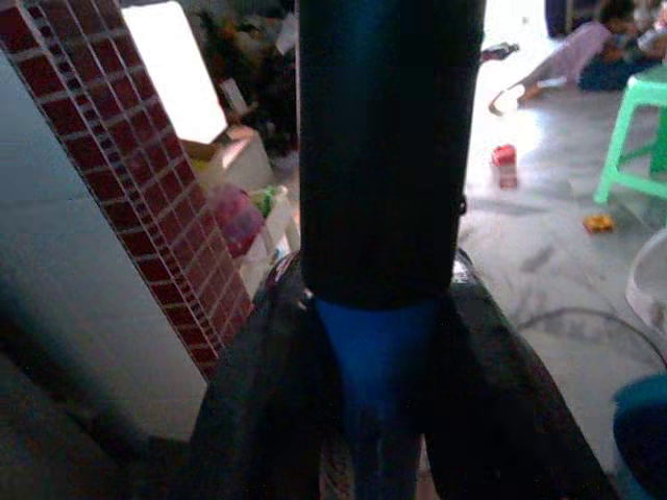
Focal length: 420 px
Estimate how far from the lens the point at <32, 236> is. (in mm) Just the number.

645

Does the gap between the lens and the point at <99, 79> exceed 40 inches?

No.

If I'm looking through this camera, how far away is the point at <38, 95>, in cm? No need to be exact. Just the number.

51

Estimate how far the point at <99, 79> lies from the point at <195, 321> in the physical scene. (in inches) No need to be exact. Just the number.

15

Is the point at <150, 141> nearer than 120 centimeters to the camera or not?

Yes.

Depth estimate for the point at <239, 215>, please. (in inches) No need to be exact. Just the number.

41

